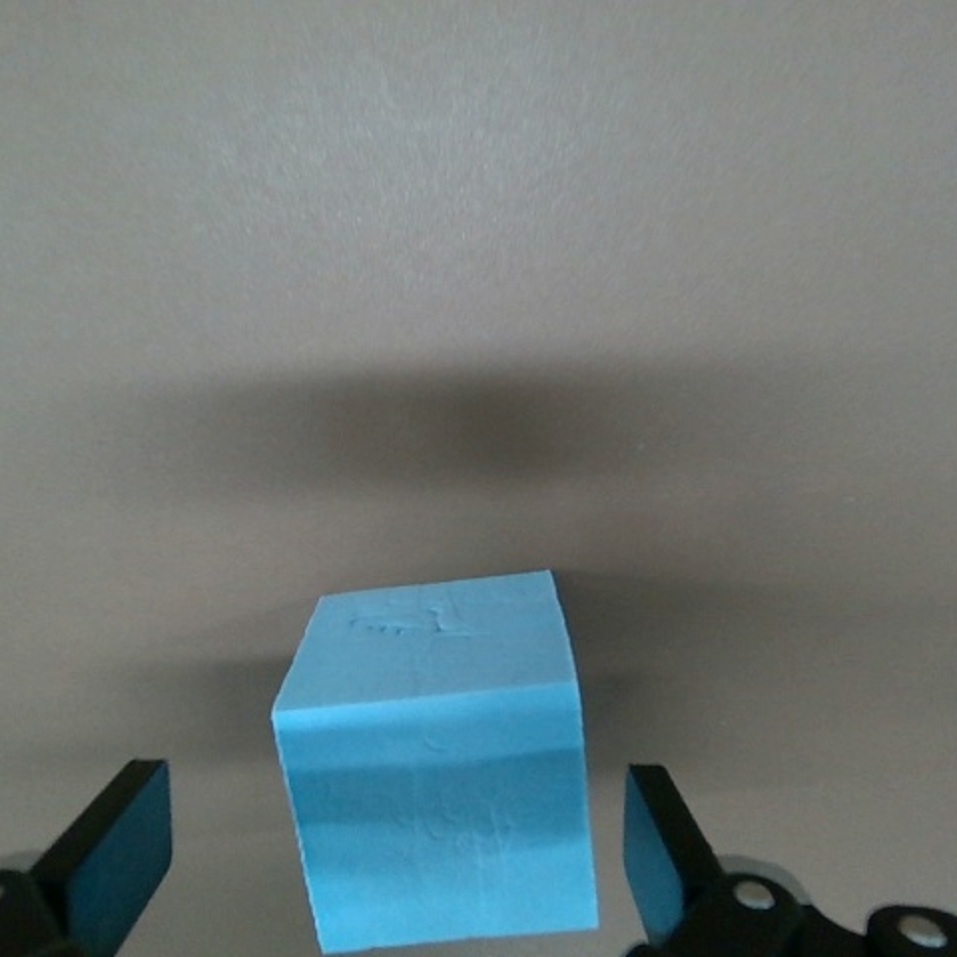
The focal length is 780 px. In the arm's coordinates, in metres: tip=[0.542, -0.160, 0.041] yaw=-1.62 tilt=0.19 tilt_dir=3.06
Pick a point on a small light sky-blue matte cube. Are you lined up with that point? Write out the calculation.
Small light sky-blue matte cube: pixel (437, 758)
Going straight down, the gripper lands at: (400, 779)
Gap right in the image ≈ 0.009 m
Gap up in the image ≈ 0.019 m
Image right, in the arm's axes = (cos(yaw), sin(yaw)) = (cos(-1.62), sin(-1.62)) = (-0.049, -0.999)
Image up, in the arm's axes = (-sin(yaw), cos(yaw)) = (0.999, -0.049)
Move = gap right * image right + gap up * image up = 0.009 * (-0.049, -0.999) + 0.019 * (0.999, -0.049) = (0.019, -0.010) m
Goal = tip + move = (0.542, -0.160) + (0.019, -0.010) = (0.561, -0.170) m
Distance to move = sqrt(0.019^2 + (-0.010)^2) = 0.021 m
Lined up (within 0.02 m)? 0.021 >= 0.02, so no
